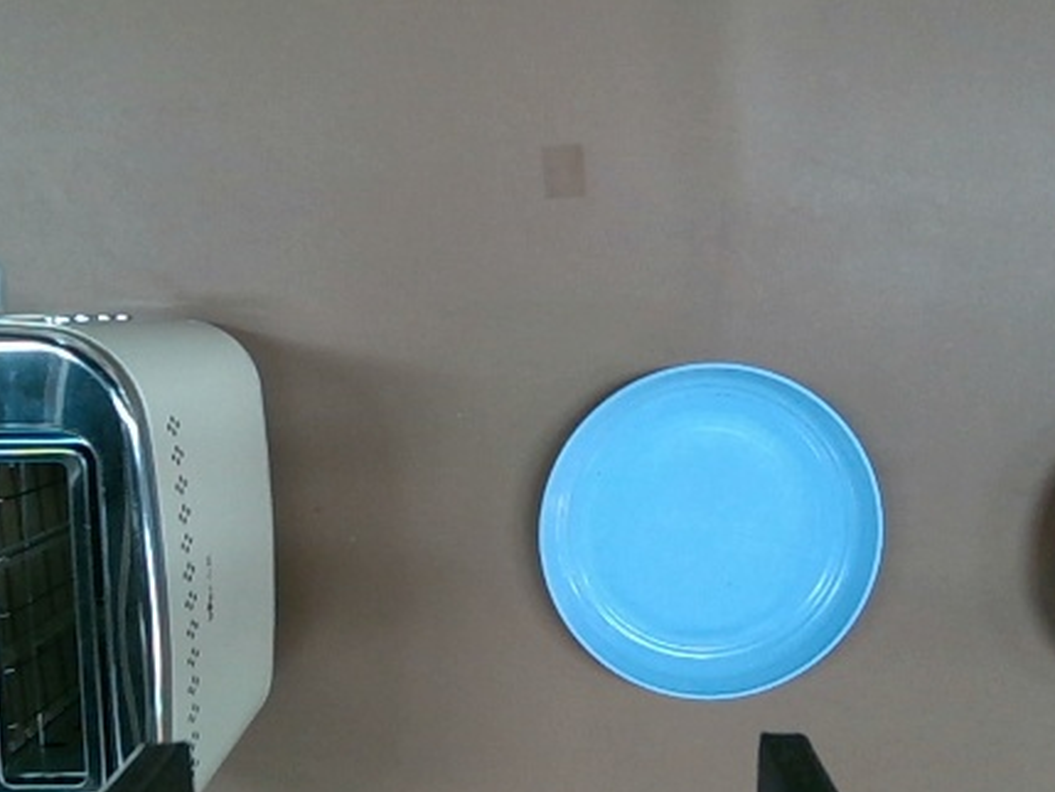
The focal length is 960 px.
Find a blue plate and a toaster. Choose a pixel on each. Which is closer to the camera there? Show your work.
Blue plate: pixel (714, 522), depth ≈ 56.3 cm
Toaster: pixel (84, 451), depth ≈ 38.2 cm
Compare the depths: 38.2 < 56.3
Closer: toaster
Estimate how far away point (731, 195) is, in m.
0.55
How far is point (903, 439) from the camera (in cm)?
56.7
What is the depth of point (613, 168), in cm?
55.0
